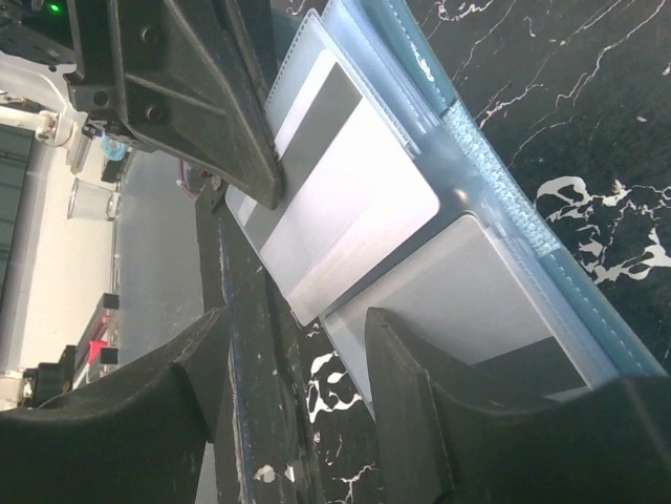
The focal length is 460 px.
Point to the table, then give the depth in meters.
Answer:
(591, 63), 0.197 meters

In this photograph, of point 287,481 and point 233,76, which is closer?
point 233,76

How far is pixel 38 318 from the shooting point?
6.820 ft

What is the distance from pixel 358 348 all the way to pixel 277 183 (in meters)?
0.06

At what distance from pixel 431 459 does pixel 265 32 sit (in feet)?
0.47

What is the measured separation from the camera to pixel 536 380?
0.11m

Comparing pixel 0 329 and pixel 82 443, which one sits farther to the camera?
pixel 0 329

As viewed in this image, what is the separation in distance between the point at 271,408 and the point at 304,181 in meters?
0.26

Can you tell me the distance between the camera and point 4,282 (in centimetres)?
207.3

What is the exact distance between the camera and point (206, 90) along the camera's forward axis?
0.520 ft

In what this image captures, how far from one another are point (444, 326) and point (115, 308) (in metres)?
0.84

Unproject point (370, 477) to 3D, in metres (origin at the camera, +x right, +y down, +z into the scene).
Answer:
(0.019, 0.126, 0.255)

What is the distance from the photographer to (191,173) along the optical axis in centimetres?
59.5

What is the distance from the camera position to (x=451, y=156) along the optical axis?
0.12 meters

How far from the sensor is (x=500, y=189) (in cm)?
11.2

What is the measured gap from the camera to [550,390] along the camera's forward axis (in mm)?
110

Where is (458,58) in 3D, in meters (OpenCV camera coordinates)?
(0.067, -0.107, 0.256)

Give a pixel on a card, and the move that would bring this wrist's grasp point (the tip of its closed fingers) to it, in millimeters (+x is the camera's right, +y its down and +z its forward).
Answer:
(350, 209), offset (17, -33, -16)

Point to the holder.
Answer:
[497,168]

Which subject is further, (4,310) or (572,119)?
(4,310)
